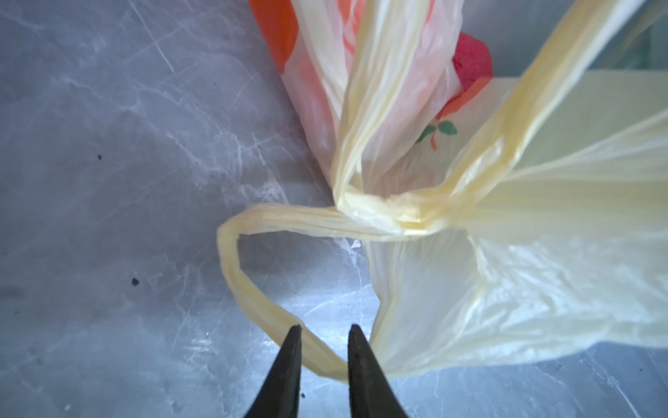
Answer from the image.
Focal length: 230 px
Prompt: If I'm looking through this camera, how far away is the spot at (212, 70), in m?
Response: 0.151 m

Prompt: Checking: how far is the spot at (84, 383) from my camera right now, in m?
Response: 0.127 m

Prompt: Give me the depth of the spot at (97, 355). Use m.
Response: 0.129 m

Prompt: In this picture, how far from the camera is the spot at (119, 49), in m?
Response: 0.138 m

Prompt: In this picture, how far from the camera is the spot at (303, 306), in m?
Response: 0.159 m

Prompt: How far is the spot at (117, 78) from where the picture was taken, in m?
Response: 0.138 m

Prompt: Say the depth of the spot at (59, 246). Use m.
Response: 0.127 m

